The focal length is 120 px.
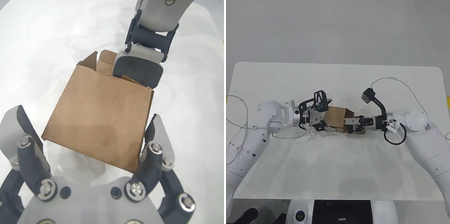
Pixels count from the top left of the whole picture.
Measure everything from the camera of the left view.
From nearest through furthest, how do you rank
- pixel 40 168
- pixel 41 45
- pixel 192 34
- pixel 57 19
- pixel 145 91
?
pixel 40 168, pixel 145 91, pixel 41 45, pixel 57 19, pixel 192 34

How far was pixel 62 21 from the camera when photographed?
0.249 m

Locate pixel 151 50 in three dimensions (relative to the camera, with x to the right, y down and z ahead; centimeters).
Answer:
(4.4, -6.9, 13.7)

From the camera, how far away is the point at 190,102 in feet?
0.795

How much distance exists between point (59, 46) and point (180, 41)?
28.8 centimetres

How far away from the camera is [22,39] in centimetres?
21.0

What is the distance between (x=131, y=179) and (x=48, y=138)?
2.72 inches

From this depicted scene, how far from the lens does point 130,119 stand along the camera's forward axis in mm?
109

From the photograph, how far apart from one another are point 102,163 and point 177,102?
17.2 centimetres

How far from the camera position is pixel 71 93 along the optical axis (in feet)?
0.354

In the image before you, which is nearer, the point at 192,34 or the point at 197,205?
the point at 197,205

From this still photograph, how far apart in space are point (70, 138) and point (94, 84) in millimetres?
54

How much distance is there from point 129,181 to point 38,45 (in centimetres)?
27.5

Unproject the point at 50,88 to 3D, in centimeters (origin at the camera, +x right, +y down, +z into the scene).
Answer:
(-10.5, -4.1, 18.9)

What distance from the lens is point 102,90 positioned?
0.362 feet

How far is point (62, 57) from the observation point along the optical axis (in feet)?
0.706

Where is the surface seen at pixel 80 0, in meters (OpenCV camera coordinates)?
(-0.082, -0.299, 0.288)

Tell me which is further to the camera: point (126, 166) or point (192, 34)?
point (192, 34)

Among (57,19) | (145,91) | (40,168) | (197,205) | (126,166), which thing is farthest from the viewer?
(57,19)

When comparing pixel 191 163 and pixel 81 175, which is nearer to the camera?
pixel 81 175

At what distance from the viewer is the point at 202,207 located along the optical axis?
0.593ft

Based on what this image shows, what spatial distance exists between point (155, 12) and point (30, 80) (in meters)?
0.200

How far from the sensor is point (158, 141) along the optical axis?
0.098m
